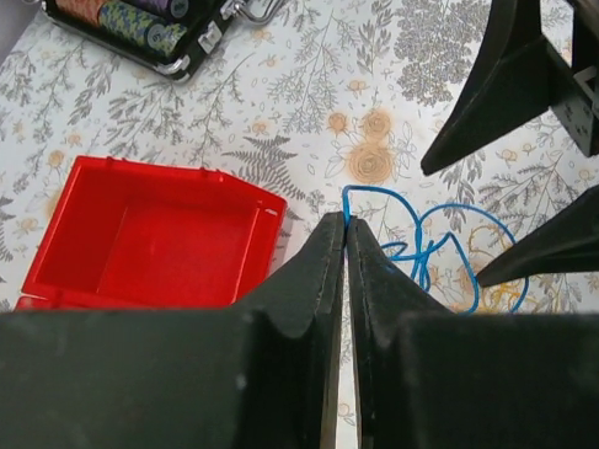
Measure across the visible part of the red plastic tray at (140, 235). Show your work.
Physical size ≈ 18.2 cm
Edges: (47, 231), (271, 257)
Size in the image = √((271 - 47)² + (257 - 231)²) = 226 px
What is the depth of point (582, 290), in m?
0.395
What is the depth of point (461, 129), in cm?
25.5
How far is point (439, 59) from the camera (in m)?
0.496
